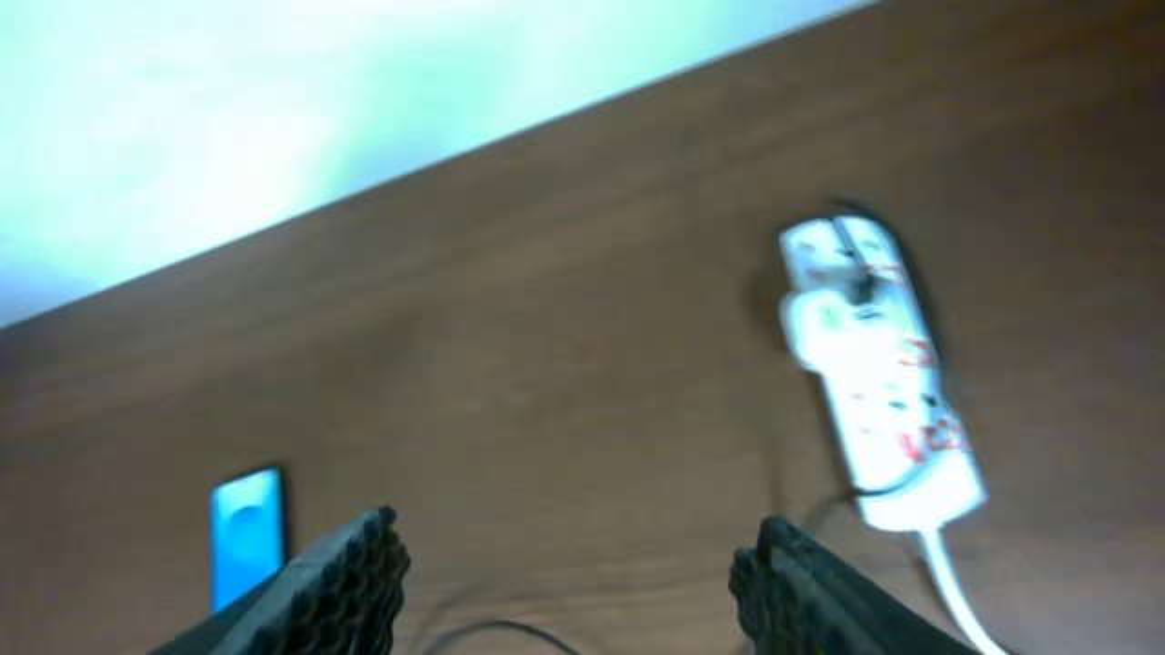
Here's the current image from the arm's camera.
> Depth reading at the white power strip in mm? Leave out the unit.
358
